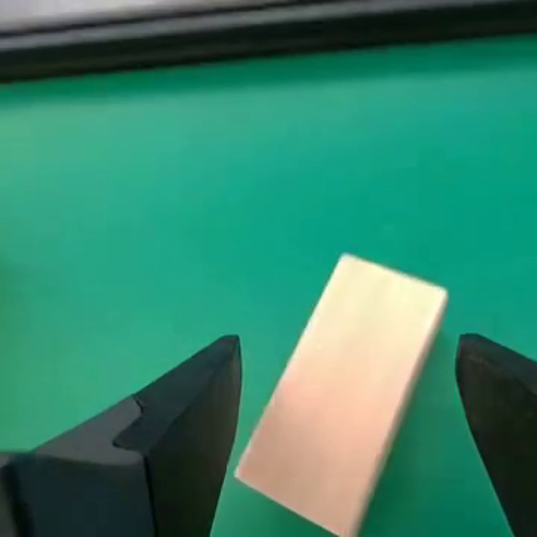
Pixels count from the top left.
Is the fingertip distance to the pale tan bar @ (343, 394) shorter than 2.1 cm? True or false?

True.

